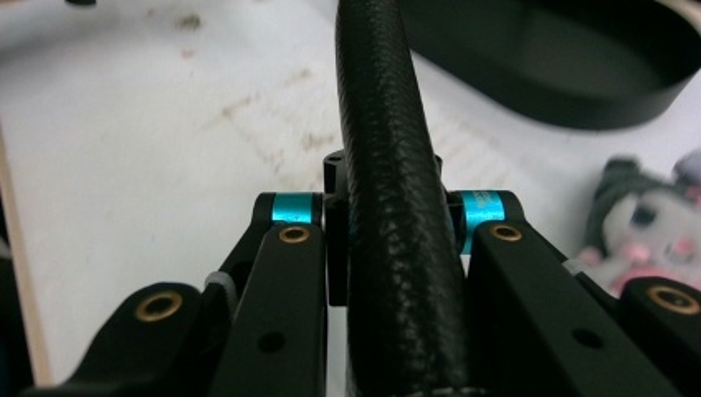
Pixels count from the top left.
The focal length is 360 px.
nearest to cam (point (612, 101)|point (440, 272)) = point (440, 272)
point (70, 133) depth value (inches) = 10.1
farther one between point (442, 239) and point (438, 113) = point (438, 113)
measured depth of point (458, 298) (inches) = 2.6
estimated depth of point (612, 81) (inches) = 10.1
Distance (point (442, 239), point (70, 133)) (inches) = 11.5
